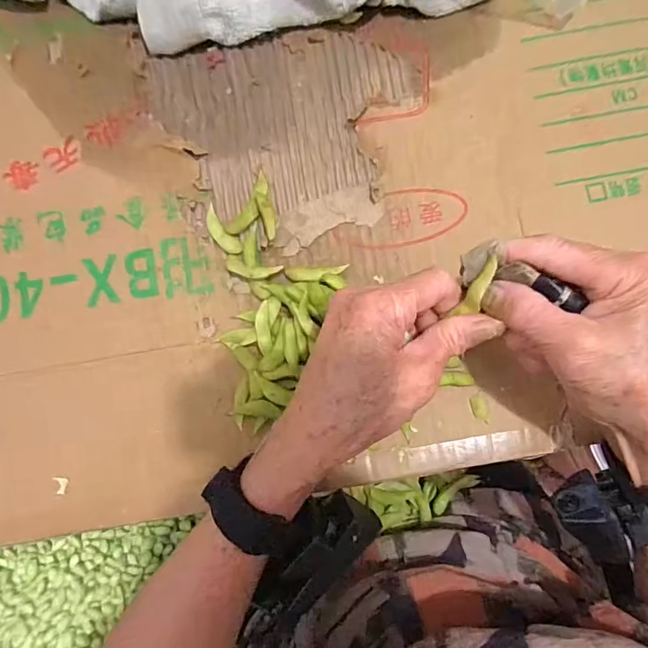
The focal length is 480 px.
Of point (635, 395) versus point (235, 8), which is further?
point (235, 8)

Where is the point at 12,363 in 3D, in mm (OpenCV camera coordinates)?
(-216, 31, 351)

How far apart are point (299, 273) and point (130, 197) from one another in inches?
5.49

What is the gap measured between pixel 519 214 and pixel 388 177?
9.8 cm

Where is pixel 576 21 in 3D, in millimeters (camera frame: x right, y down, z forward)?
(187, -219, 371)

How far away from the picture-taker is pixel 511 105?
36.5cm

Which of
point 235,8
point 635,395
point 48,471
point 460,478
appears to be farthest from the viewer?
point 460,478

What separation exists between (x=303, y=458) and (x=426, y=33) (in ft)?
1.076

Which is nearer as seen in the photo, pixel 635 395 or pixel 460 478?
pixel 635 395

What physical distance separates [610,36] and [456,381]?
282 mm

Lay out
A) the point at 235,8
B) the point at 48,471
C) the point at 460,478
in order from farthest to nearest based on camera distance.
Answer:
the point at 460,478 → the point at 235,8 → the point at 48,471

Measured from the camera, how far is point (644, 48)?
0.364 m

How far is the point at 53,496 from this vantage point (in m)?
0.330

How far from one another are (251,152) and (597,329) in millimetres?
272

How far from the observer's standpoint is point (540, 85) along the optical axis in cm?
36.5

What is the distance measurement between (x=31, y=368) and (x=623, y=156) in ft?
1.458

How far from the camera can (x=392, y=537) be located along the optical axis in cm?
41.5

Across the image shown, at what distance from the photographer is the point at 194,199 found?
1.223 ft

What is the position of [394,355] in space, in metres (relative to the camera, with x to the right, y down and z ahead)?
(0.037, 0.018, 0.242)

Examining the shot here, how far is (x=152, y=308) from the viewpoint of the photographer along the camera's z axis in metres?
0.358

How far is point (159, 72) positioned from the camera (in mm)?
396

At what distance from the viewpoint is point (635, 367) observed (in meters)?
0.220

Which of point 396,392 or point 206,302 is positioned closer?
point 396,392
